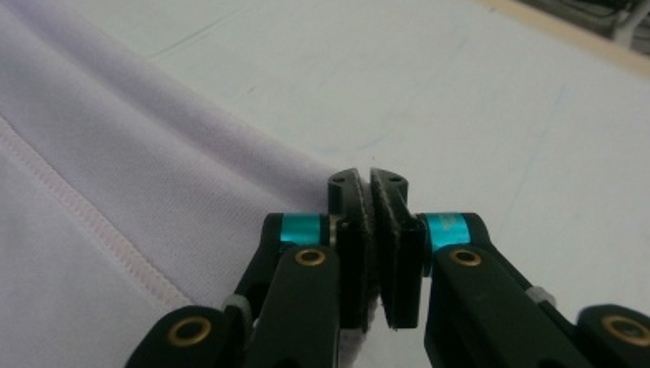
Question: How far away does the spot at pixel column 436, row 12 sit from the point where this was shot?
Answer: Looks like 26.5 cm.

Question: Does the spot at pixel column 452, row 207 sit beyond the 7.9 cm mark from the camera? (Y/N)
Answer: Y.

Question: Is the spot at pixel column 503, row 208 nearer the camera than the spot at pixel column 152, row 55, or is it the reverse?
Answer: The nearer one is the spot at pixel column 503, row 208.

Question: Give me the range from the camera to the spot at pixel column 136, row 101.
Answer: About 18.6 cm.

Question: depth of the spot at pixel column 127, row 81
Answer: I'd say 19.3 cm.

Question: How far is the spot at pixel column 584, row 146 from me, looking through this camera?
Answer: Its depth is about 20.3 cm.

